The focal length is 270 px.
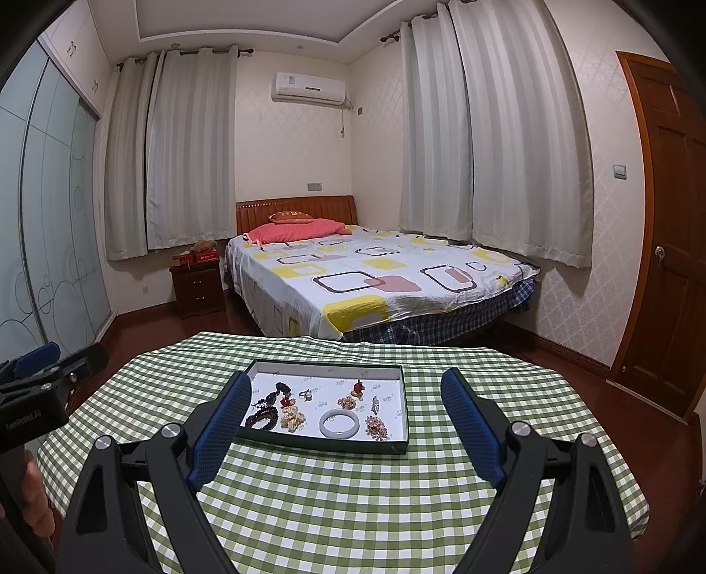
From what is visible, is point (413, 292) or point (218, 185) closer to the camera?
point (413, 292)

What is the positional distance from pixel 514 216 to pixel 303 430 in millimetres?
1688

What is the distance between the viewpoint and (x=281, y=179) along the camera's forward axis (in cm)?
265.0

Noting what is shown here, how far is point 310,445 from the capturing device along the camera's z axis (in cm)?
38.7

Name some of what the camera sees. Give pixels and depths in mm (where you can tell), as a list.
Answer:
- pale bangle (339, 424)
- counter (353, 508): 288 mm

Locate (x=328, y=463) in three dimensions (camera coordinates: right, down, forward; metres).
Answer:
(-0.025, 0.249, 0.366)

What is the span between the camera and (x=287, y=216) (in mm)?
2414

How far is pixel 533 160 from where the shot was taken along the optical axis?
46.13 inches

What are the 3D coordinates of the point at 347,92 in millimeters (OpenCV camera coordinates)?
(46, -2621, 2627)

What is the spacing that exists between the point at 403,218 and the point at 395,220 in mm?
283

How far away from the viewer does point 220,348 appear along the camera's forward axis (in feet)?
2.272

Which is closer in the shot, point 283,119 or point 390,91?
point 390,91

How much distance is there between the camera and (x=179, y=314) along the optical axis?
7.333 ft

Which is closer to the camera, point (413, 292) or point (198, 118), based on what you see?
point (413, 292)

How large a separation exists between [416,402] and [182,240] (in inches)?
98.78

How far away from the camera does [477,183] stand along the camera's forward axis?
1637mm

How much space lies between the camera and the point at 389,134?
2.346 meters

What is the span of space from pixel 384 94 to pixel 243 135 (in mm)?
1542
